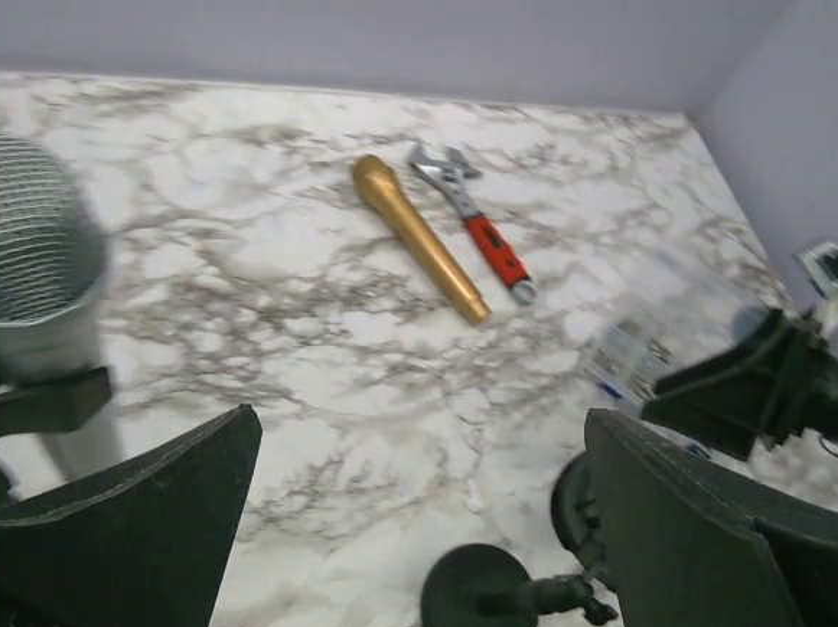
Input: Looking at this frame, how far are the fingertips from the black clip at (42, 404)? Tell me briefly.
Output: The gap between the jaw tips and the black clip at (42, 404) is about 142mm.
